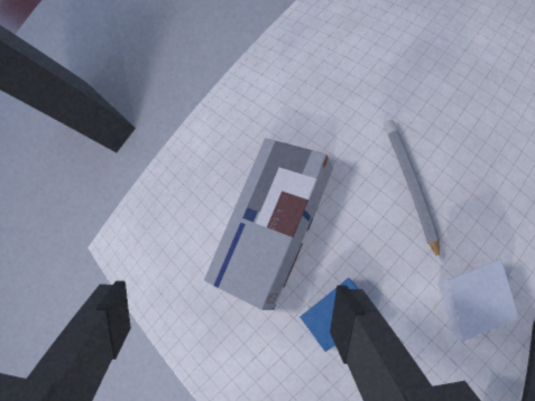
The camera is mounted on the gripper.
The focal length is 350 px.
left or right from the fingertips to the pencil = Right.
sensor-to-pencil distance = 24.8 cm.
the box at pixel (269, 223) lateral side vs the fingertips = Right.
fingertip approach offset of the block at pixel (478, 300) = 2.7 cm.
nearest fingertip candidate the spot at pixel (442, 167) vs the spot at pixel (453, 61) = The spot at pixel (442, 167).
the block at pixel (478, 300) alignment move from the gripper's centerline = Right: 15.8 cm and down: 1.7 cm.
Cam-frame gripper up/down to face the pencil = Up.
